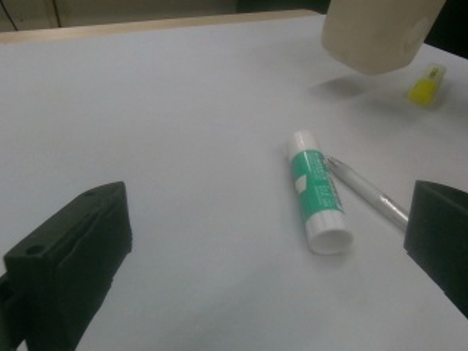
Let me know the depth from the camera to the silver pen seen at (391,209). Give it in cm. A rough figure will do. 22 centimetres
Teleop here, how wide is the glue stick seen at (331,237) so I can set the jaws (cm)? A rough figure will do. 2 centimetres
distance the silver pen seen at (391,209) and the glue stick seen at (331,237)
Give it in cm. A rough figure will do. 6 centimetres
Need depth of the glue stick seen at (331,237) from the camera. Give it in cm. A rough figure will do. 18 centimetres
